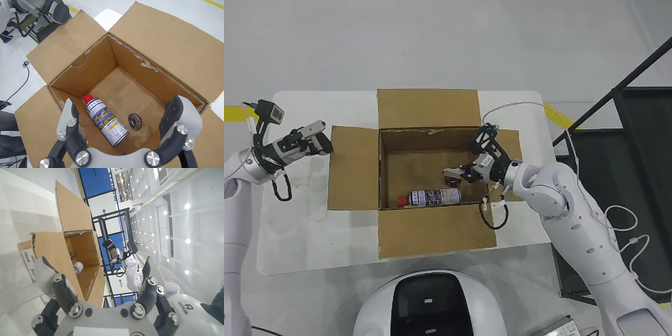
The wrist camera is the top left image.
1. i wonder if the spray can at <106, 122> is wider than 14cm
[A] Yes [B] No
[B]
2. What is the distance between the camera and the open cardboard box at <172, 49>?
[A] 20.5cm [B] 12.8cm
[A]
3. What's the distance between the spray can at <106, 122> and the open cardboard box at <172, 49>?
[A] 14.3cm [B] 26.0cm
[B]
